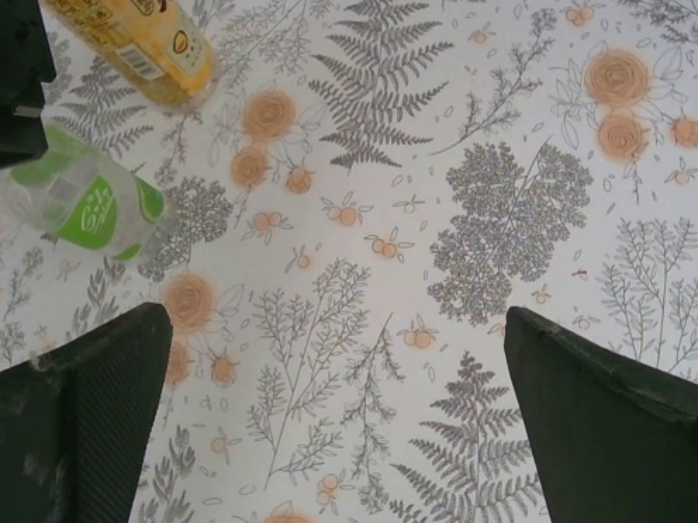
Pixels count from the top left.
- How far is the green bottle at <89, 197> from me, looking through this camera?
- It's roughly 12.2 inches from the lens.
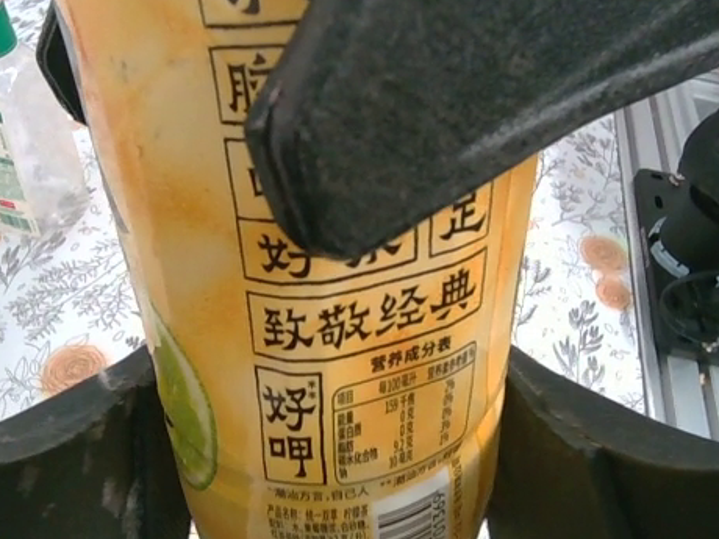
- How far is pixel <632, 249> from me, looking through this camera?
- It's roughly 20.4 inches from the lens.
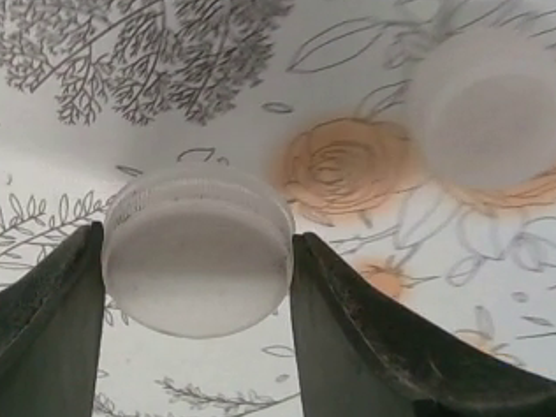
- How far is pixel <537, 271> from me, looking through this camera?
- It's roughly 7.1 inches from the lens.
